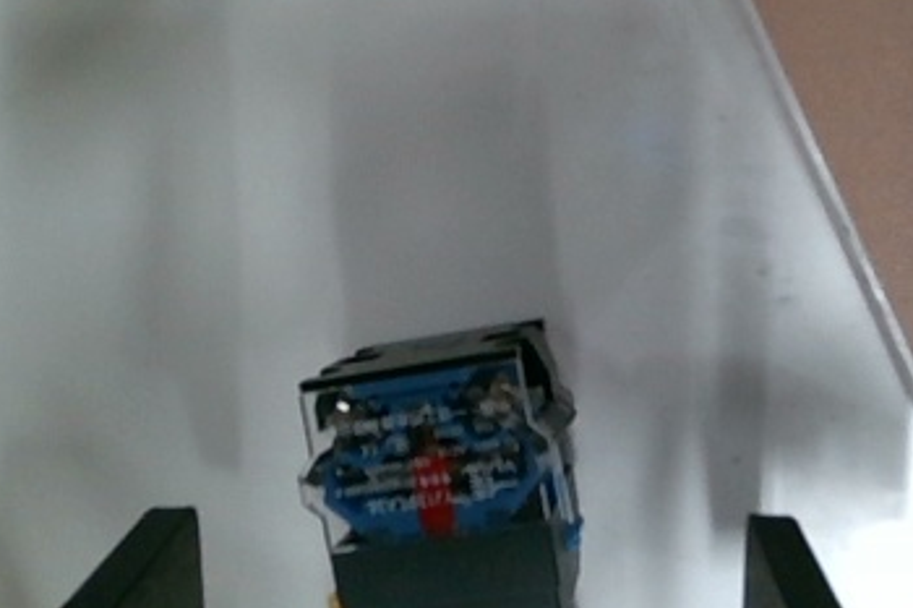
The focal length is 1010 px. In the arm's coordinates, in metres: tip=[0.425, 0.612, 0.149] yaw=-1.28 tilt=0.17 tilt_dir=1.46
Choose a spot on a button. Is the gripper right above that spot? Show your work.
Button: at (452, 528)
Going straight down, the gripper lands at: (482, 546)
Error right in the image ≈ 0.001 m
Error up in the image ≈ 0.012 m
Image right, in the arm's axes = (cos(yaw), sin(yaw)) = (cos(-1.28), sin(-1.28)) = (0.287, -0.958)
Image up, in the arm's axes = (-sin(yaw), cos(yaw)) = (0.958, 0.287)
Move = error right × image right + error up × image up = 0.001 × (0.287, -0.958) + 0.012 × (0.958, 0.287) = (0.012, 0.002) m
New position = tip + move = (0.425, 0.612) + (0.012, 0.002) = (0.437, 0.614) m
Distance to move = √(0.012² + 0.002²) = 0.012 m
Lined up (within 0.02 m)? 0.012 < 0.02, so yes
